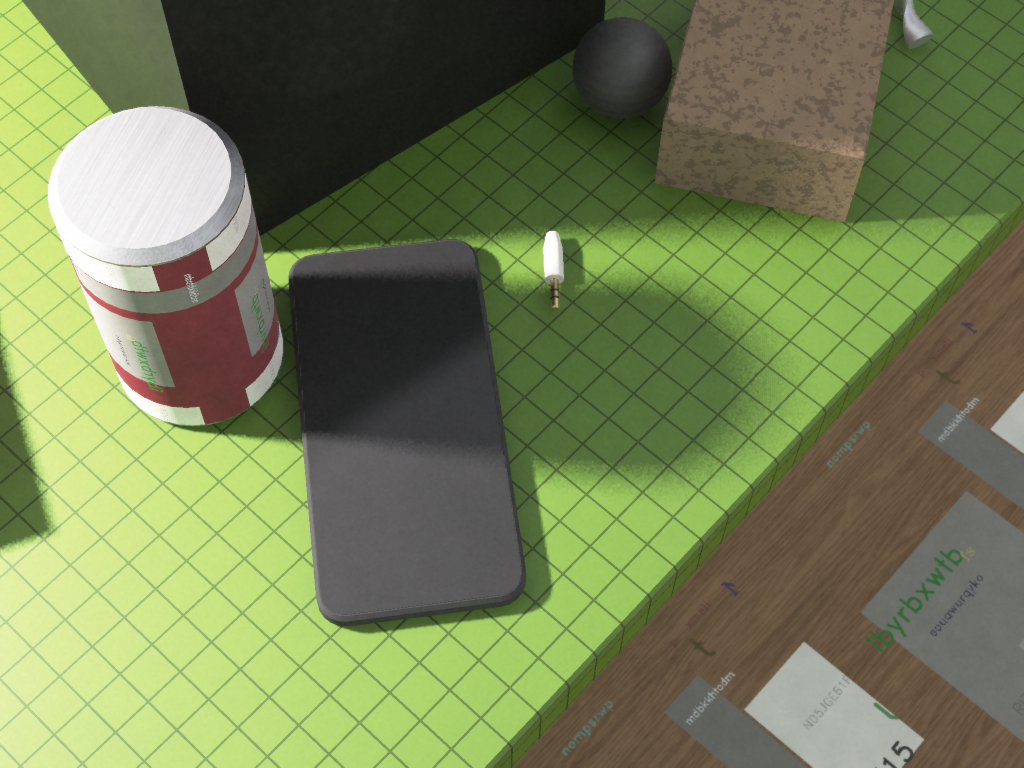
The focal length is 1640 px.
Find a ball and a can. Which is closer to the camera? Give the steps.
Ball: pixel (622, 67), depth ~ 68.4 cm
Can: pixel (170, 262), depth ~ 54.1 cm
Compare the depths: 54.1 < 68.4
Closer: can
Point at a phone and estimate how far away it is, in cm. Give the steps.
Position in the image: (402, 435)
Edge pixels: (302, 443), (502, 418)
Span in pixels = sqrt((502 - 302)**2 + (443 - 418)**2) = 202 px
Actual span ~ 7.8 cm
Distance = focal length * actual span / span in pixels = 1640 * 7.8 / 202 = 63.3 cm
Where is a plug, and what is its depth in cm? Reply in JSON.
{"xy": [553, 266], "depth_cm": 67.1}
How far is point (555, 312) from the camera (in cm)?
67.0
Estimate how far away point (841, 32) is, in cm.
68.4
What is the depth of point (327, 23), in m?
0.61
